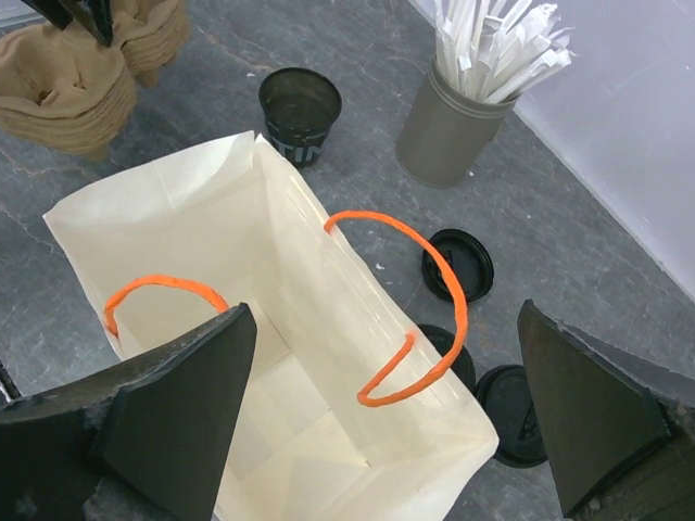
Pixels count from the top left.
Find out if the spot at pixel <640, 54> is farther than 91 cm from the camera

no

Are the camera and the spot at pixel <671, 238> separated by more than 30 cm?

yes

Of the spot at pixel <243, 378> and the spot at pixel <437, 471>, which lies nearer to the camera?

spot at pixel <243, 378>

